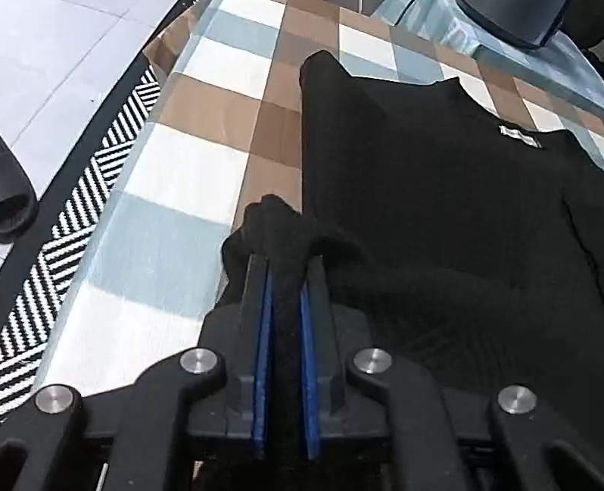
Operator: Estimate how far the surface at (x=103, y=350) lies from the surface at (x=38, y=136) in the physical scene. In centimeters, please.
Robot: 92.0 cm
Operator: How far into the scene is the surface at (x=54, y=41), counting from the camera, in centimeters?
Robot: 114.5 cm
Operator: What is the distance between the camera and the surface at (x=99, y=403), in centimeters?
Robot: 7.8 cm
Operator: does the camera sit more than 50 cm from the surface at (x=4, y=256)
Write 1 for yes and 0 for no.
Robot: 1
